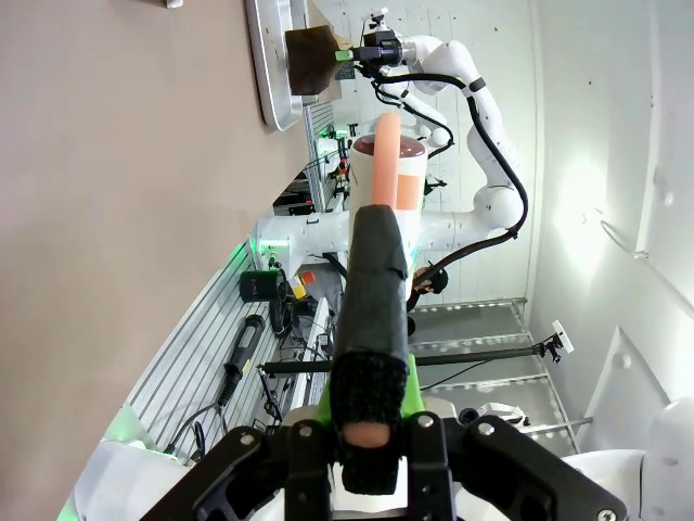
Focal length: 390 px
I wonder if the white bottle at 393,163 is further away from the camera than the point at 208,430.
no
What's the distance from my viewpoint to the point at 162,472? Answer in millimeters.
about 376 millimeters
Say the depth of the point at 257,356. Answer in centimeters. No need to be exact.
about 97 centimeters
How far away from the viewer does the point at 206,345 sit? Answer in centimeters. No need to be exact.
about 73 centimeters
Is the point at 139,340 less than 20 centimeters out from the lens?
no
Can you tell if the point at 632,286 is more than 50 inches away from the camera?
yes
